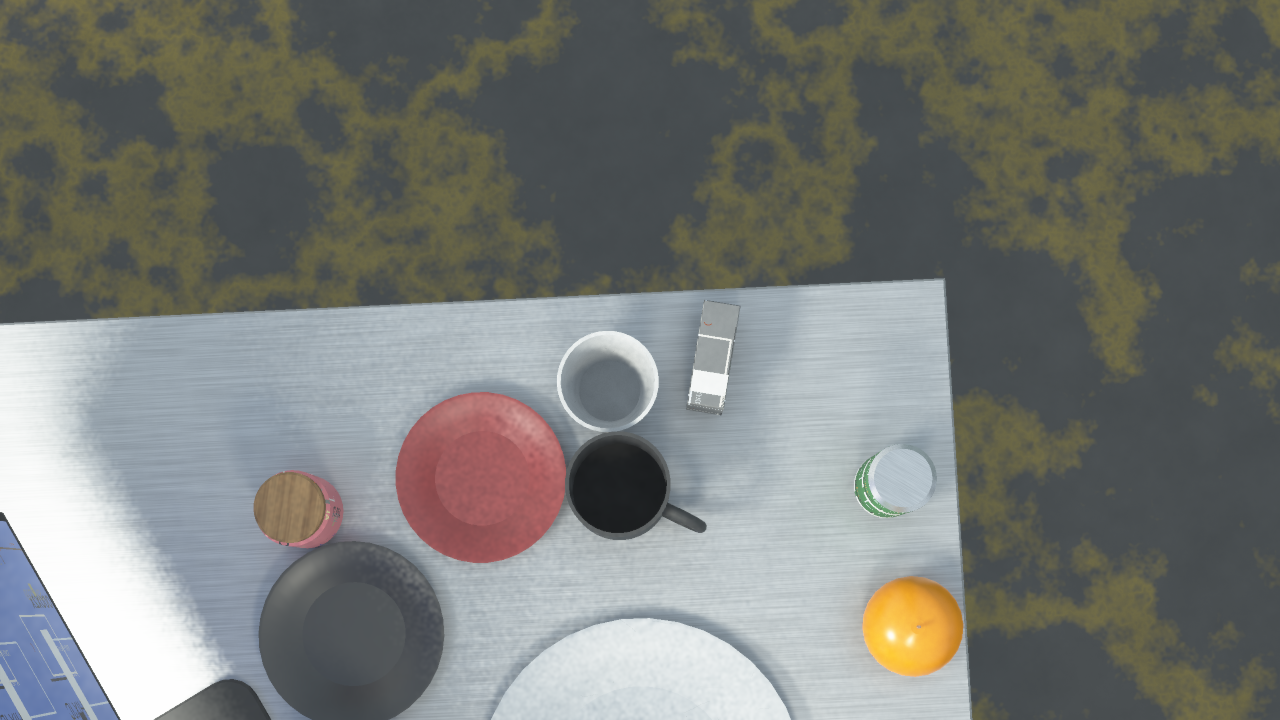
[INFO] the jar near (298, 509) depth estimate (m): 1.8
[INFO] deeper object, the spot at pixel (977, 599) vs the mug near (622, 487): spot at pixel (977, 599)
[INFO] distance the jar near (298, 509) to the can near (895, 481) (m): 0.5
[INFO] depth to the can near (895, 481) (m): 1.8
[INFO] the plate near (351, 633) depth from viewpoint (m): 1.9
